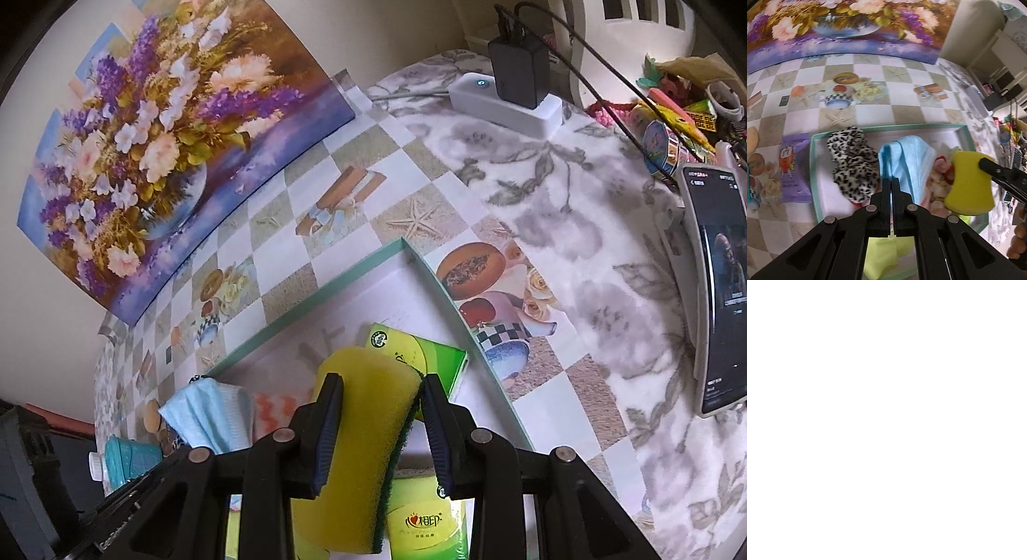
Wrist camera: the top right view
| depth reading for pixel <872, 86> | 25.3 centimetres |
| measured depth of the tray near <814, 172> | 14.9 centimetres |
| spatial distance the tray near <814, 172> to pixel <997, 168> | 24.5 centimetres |
